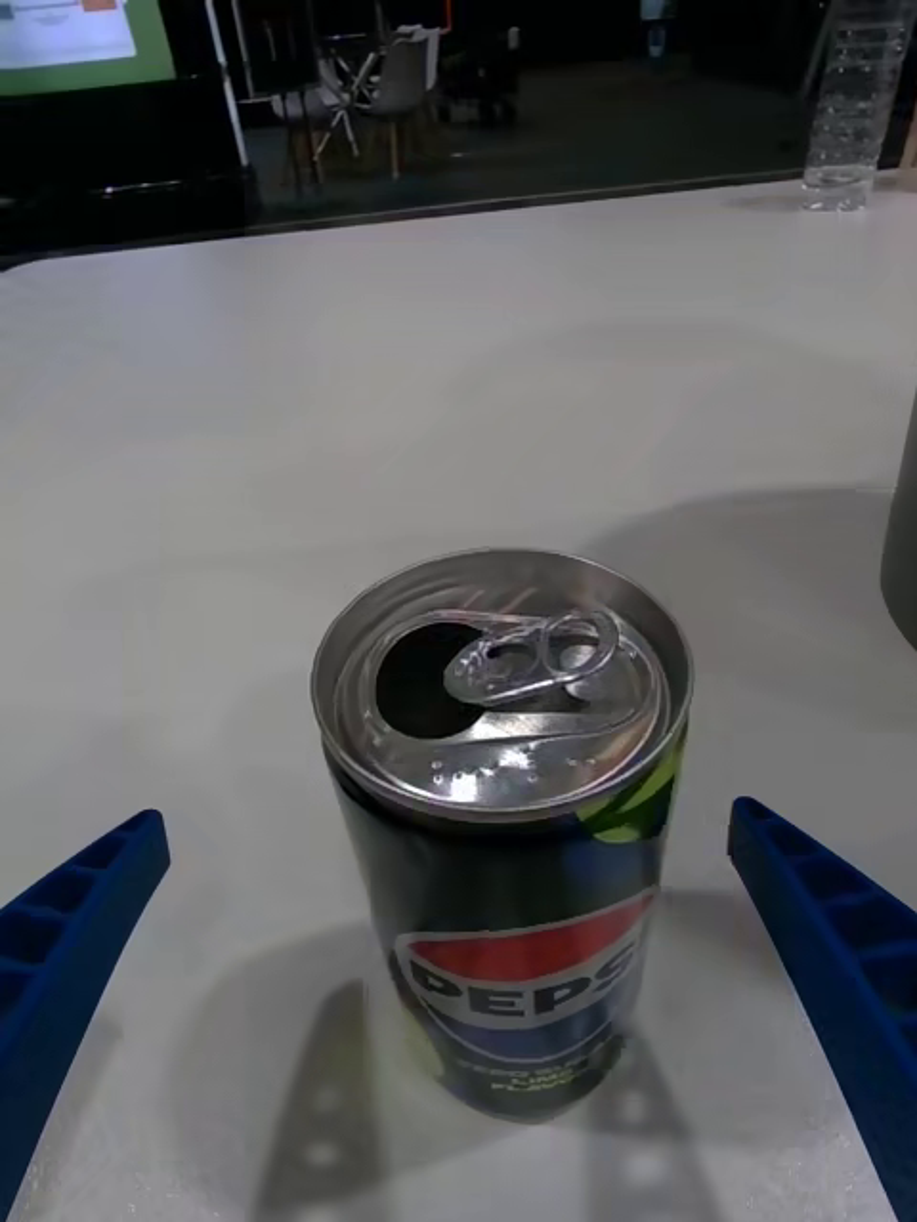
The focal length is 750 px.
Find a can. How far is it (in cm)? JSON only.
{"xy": [503, 821], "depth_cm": 8.7}
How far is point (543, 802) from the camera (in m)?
0.088
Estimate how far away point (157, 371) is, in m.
0.489
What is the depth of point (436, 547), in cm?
30.8
